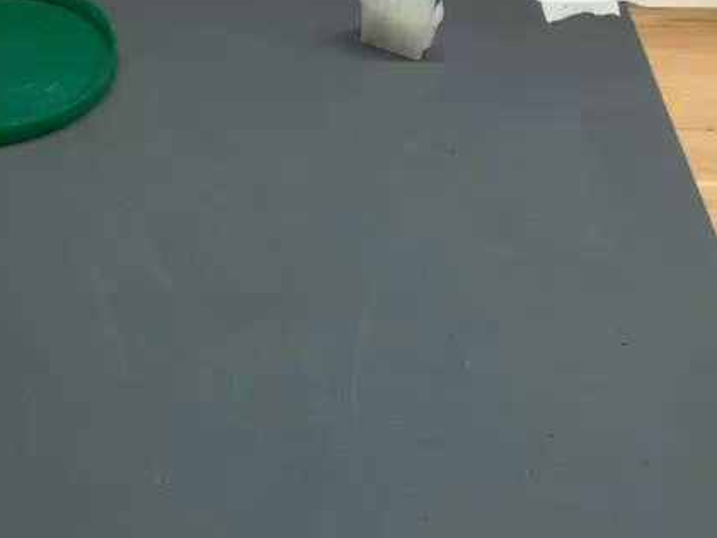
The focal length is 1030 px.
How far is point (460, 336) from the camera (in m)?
0.297
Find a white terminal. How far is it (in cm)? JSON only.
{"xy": [401, 9], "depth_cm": 37.7}
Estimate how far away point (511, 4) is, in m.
0.407
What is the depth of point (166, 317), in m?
0.299
